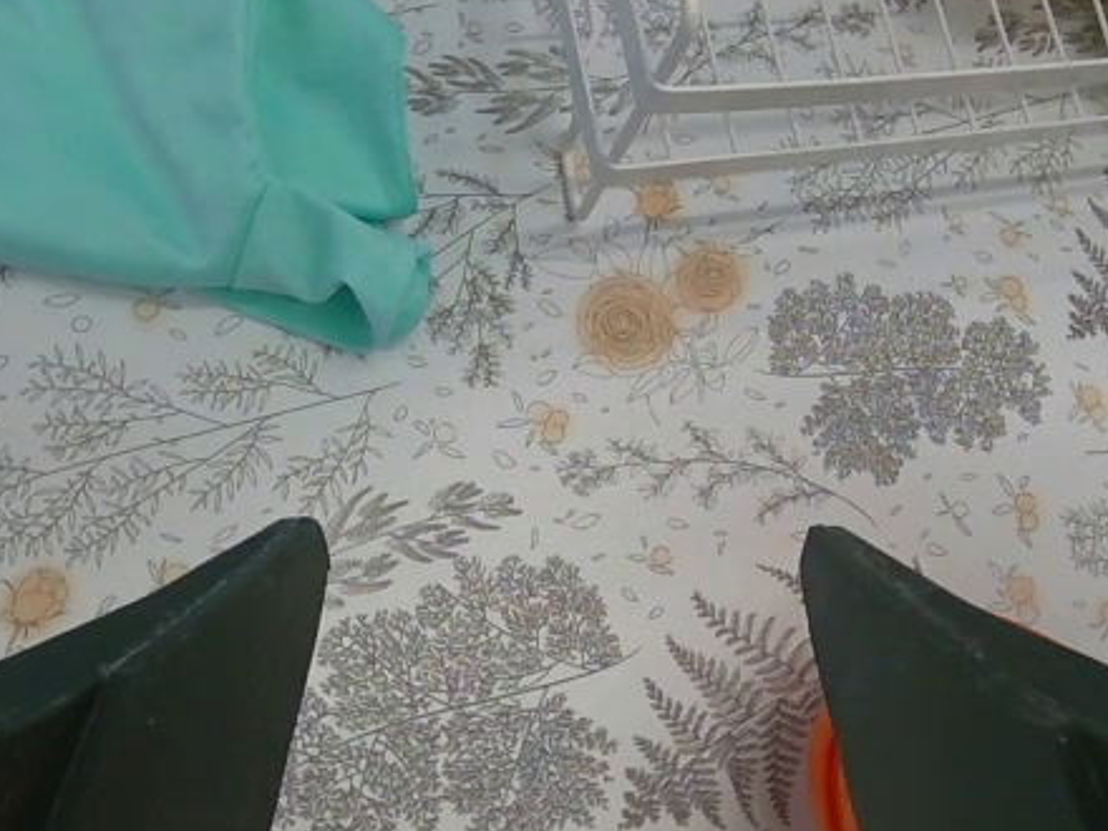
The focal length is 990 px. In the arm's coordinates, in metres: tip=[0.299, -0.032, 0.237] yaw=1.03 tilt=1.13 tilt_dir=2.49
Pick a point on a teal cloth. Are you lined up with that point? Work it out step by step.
Teal cloth: pixel (89, 51)
Where the gripper would land, going straight down: (429, 613)
Gap right in the picture ≈ -0.130 m
Gap up in the picture ≈ 0.190 m
Picture right, in the arm's axes = (cos(yaw), sin(yaw)) = (cos(1.03), sin(1.03)) = (0.515, 0.857)
Picture up, in the arm's axes = (-sin(yaw), cos(yaw)) = (-0.857, 0.515)
Move = gap right × picture right + gap up × picture up = -0.130 × (0.515, 0.857) + 0.190 × (-0.857, 0.515) = (-0.230, -0.014) m
Goal = tip + move = (0.299, -0.032) + (-0.230, -0.014) = (0.069, -0.046) m
Length of the move = √((-0.230)² + (-0.014)²) = 0.230 m
Lined up (within 0.02 m)? 0.230 ≥ 0.02, so no
